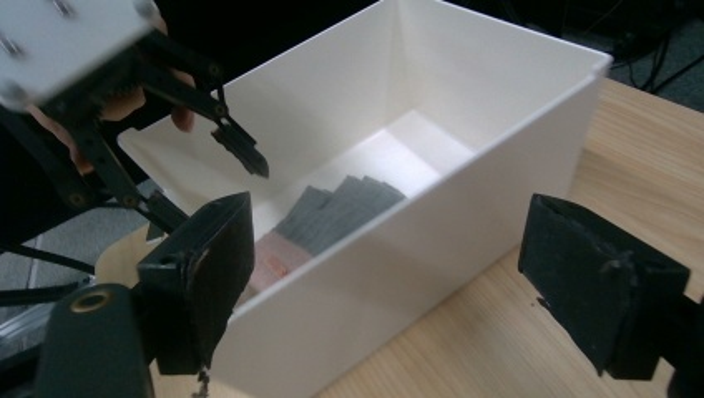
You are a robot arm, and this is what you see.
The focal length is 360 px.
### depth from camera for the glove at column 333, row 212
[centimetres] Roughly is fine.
34

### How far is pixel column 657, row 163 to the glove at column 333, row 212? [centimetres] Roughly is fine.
29

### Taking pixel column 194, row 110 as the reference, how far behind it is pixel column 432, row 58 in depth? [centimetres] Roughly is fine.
14

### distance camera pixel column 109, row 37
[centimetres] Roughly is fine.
17

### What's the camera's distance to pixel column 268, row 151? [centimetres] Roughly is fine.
37

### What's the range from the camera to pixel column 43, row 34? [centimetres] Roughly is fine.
14

